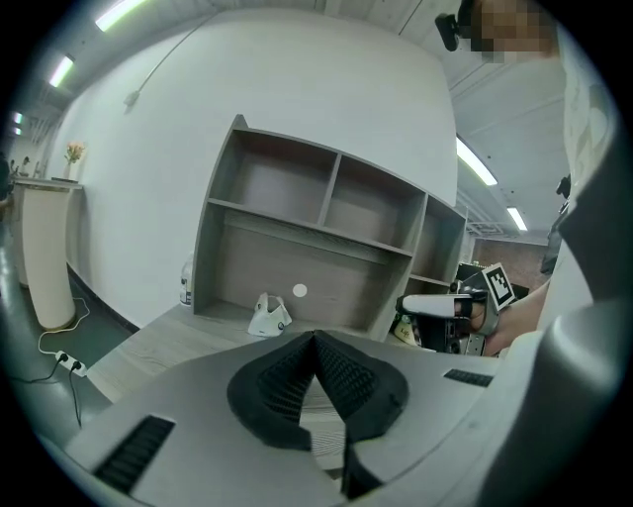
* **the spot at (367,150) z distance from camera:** 49 centimetres
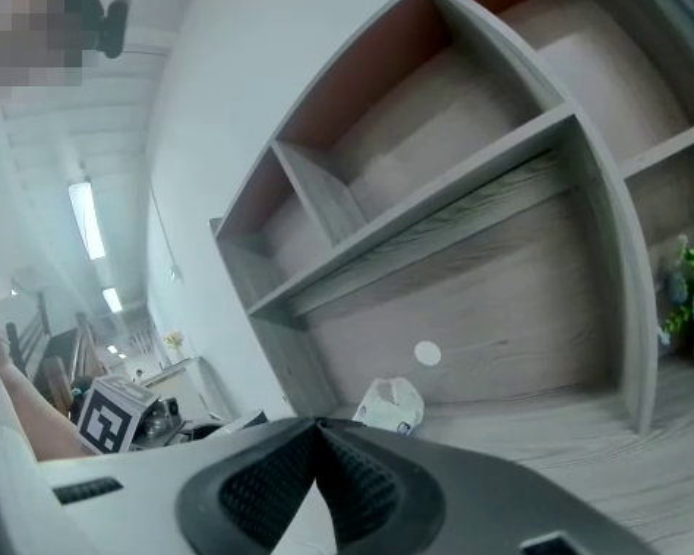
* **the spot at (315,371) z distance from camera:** 56 centimetres
